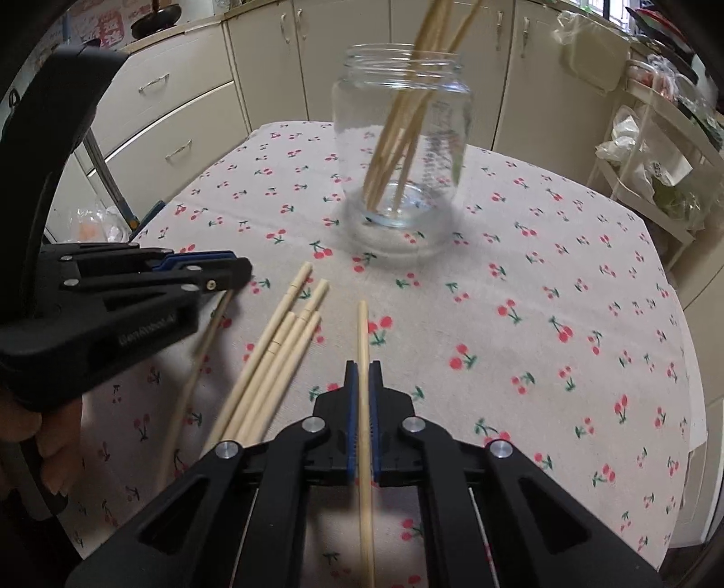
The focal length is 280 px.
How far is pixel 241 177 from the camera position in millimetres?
234

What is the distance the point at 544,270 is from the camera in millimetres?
160

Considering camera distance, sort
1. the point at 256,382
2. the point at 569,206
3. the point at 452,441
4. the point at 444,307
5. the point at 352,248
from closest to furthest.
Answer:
the point at 452,441, the point at 256,382, the point at 444,307, the point at 352,248, the point at 569,206

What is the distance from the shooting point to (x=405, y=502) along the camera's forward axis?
0.311ft

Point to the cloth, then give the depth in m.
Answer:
(543, 281), 0.156 m

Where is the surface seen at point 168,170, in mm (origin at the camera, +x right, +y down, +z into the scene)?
(-791, -540, 824)

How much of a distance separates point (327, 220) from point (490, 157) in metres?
0.190

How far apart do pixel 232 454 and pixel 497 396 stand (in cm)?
11.6

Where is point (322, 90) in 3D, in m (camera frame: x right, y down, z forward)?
(-0.161, -0.820, 0.835)

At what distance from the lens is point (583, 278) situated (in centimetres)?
15.5

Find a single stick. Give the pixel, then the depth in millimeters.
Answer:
[363,335], 140 millimeters

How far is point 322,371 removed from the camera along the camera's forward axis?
0.430 feet

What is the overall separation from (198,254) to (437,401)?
0.149m

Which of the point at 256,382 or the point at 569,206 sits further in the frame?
the point at 569,206

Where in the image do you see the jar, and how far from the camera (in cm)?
(401, 149), 13.2 cm

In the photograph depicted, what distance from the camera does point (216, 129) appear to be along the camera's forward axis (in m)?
0.938

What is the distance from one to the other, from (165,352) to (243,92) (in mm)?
1367

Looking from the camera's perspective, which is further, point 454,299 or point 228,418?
point 454,299

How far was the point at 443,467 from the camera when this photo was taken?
0.199ft

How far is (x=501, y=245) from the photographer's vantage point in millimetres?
174
